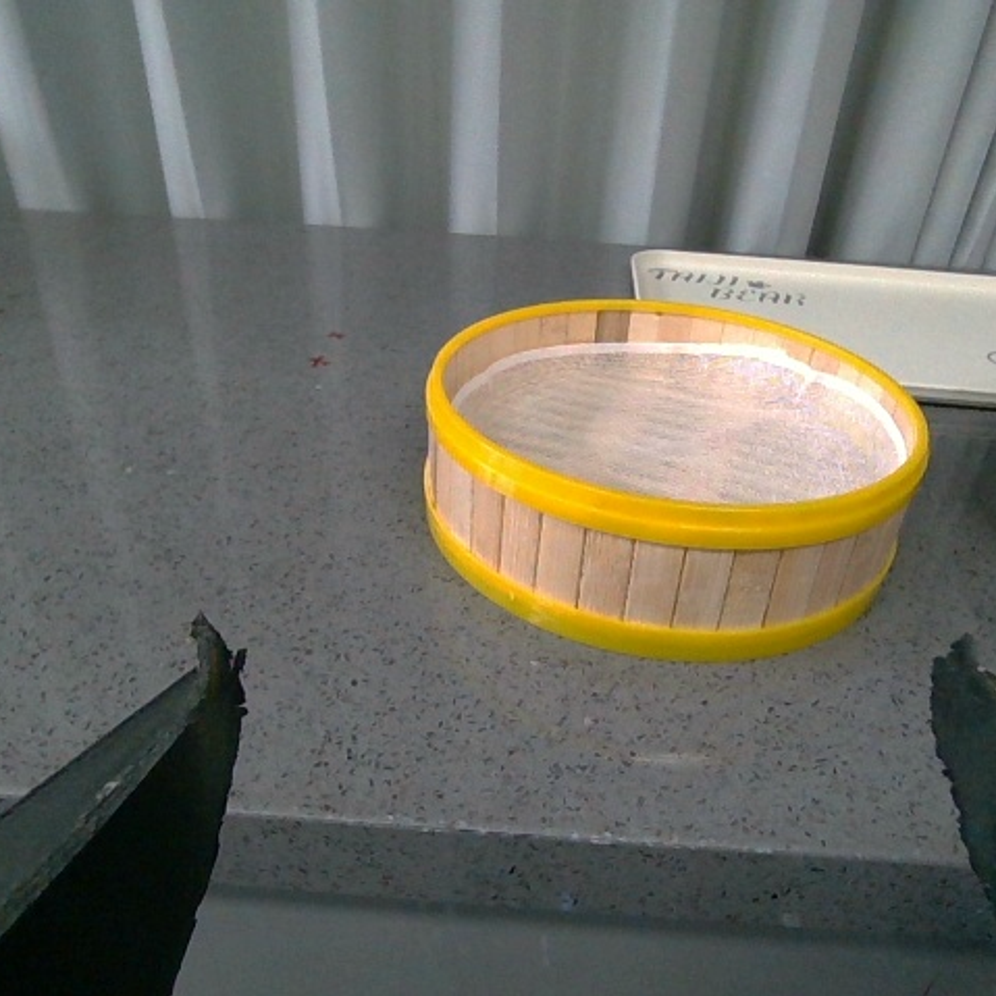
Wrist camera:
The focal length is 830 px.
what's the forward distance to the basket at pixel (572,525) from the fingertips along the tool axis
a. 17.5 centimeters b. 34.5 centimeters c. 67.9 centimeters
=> a
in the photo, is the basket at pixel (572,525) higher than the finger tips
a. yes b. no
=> a
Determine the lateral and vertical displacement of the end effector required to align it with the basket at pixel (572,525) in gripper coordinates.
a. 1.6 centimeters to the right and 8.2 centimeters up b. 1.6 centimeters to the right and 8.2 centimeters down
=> b
